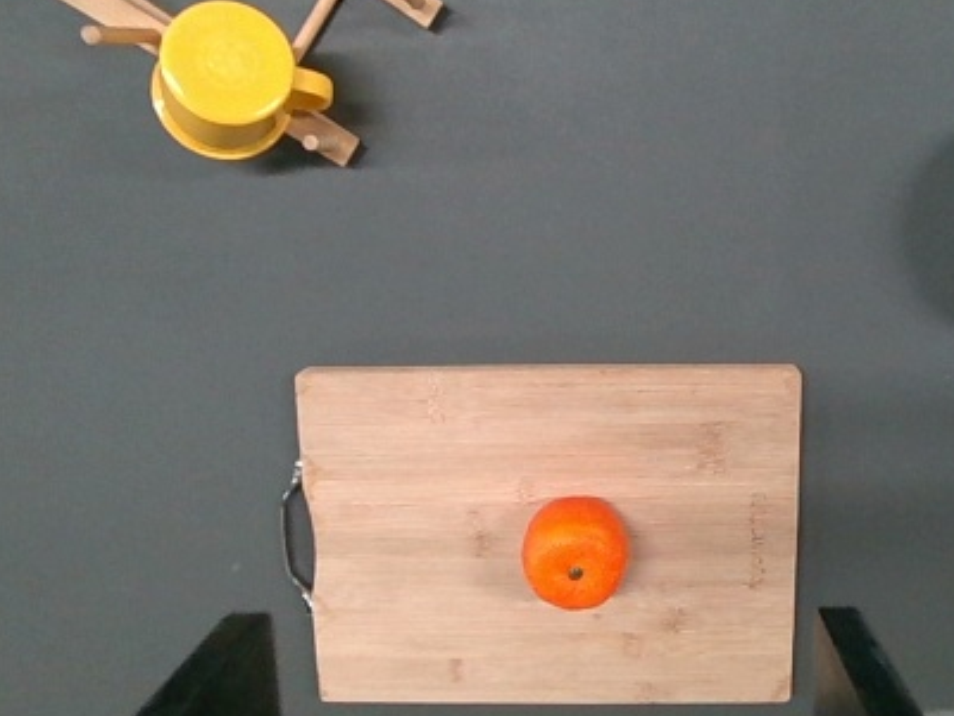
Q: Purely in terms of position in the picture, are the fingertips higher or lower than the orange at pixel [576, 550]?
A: lower
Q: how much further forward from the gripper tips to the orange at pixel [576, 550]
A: ~15.3 inches
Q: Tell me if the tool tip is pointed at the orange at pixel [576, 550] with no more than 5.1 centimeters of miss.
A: no
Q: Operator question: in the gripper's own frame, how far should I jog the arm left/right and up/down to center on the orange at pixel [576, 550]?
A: left 0.3 inches, then down 4.4 inches
